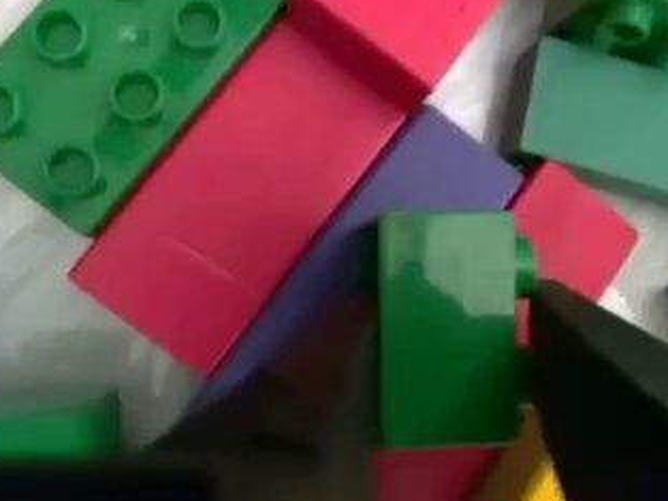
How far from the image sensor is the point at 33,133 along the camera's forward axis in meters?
0.117

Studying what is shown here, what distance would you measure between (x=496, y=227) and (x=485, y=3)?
0.149 feet

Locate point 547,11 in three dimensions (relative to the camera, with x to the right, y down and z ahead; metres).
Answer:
(0.046, -0.051, 0.144)

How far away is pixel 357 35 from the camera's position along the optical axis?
11.6 cm

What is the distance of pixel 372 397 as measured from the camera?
0.302 ft

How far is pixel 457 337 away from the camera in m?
0.097

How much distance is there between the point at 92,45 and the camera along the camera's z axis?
118 mm

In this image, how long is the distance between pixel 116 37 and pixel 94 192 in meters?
0.027

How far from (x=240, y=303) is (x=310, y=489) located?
6.8cm

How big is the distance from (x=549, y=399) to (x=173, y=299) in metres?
0.065

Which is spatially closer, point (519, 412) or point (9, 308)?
point (519, 412)

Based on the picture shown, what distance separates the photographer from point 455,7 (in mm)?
117

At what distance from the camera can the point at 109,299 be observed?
4.79 inches

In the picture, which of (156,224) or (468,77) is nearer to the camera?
(156,224)

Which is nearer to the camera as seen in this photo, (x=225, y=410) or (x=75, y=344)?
(x=225, y=410)

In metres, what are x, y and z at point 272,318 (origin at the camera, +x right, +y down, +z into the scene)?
(-0.011, 0.012, 0.125)

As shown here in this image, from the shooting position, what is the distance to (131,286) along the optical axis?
12.2 centimetres

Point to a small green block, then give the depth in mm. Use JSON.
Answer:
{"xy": [442, 331], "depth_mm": 96}
